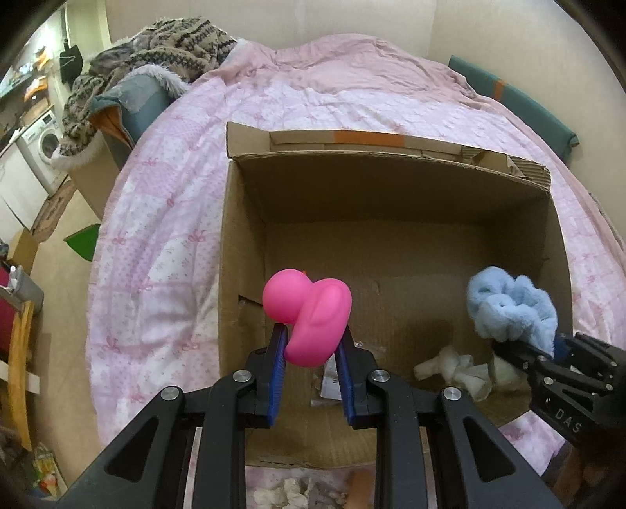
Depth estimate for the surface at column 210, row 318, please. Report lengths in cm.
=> 22.5 cm
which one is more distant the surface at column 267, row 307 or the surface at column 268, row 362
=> The surface at column 267, row 307
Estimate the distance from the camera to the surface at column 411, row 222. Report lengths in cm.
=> 23.2 cm
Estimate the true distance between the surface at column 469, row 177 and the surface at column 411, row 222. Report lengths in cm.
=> 9.2 cm
